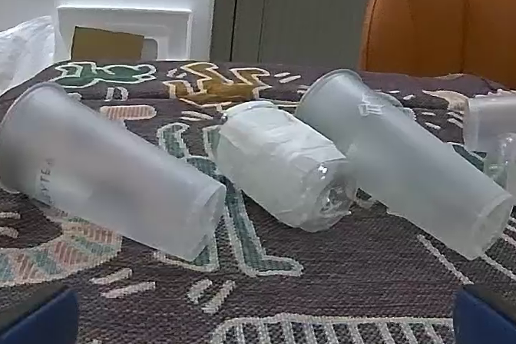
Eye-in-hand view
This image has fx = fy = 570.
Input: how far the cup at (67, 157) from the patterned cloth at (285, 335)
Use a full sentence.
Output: The vector from the cup at (67, 157) to the patterned cloth at (285, 335) has a length of 18 centimeters.
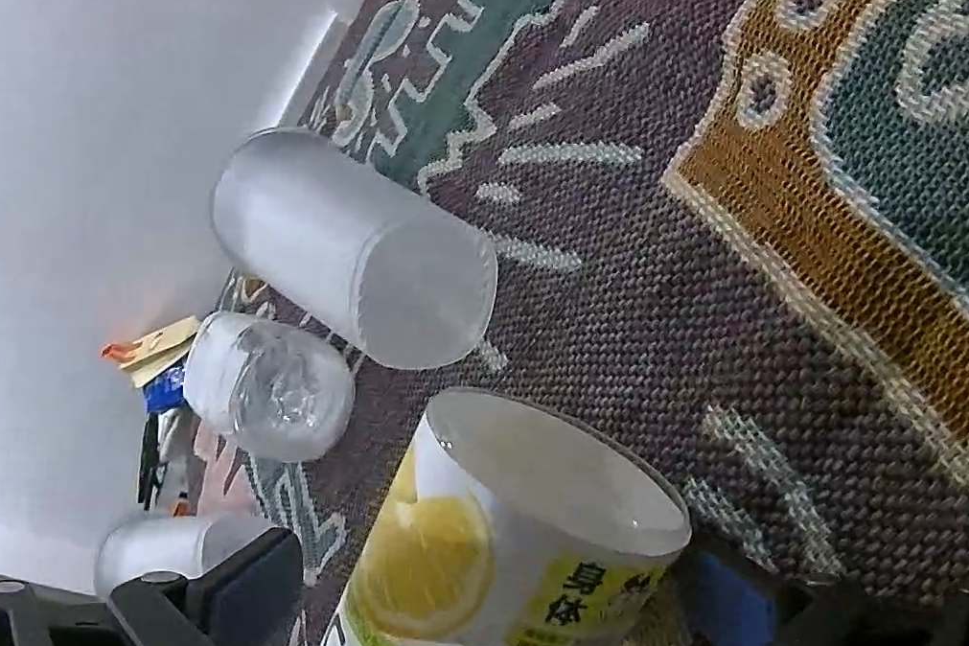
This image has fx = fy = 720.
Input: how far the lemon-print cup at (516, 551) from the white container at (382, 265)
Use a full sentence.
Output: The vector from the lemon-print cup at (516, 551) to the white container at (382, 265) has a length of 13 centimeters.
